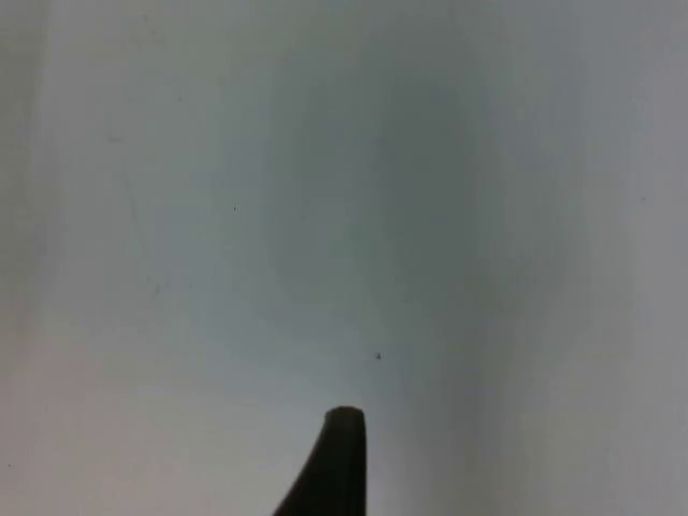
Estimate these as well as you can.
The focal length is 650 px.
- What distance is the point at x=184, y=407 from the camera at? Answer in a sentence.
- From the lens, the point at x=184, y=407 is about 12.7 inches away.
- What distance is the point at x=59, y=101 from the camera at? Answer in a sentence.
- From the lens, the point at x=59, y=101 is about 13.2 inches away.
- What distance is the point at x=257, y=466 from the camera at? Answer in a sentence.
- From the lens, the point at x=257, y=466 is about 12.6 inches away.
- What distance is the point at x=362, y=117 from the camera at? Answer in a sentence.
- From the lens, the point at x=362, y=117 is about 13.0 inches away.
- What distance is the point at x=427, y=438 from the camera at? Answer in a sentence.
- From the lens, the point at x=427, y=438 is about 12.6 inches away.
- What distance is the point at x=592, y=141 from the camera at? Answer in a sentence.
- From the lens, the point at x=592, y=141 is about 12.9 inches away.
